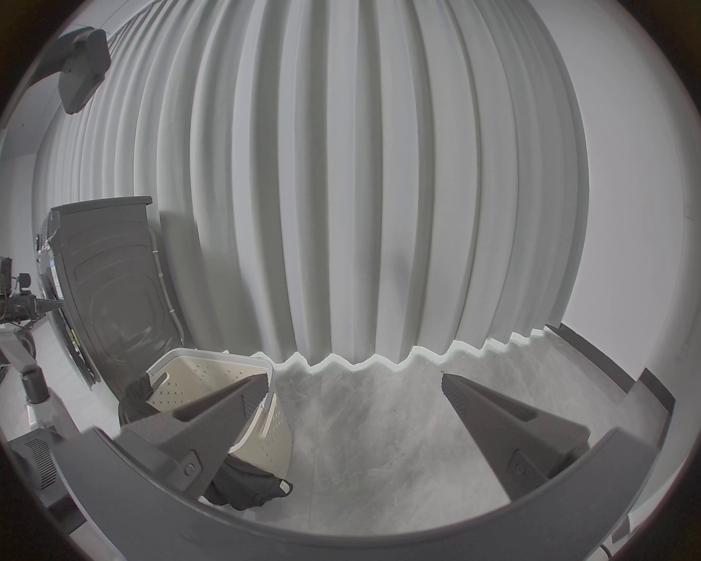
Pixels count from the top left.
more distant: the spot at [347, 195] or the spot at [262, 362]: The spot at [347, 195].
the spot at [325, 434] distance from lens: 54.5 cm.
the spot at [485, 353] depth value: 87.7 cm.
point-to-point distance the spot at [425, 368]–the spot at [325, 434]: 54.3 cm.
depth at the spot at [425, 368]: 83.0 cm.
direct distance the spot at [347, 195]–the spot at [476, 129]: 57.6 cm.
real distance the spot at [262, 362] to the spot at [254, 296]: 39.7 cm.
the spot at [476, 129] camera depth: 51.9 cm.
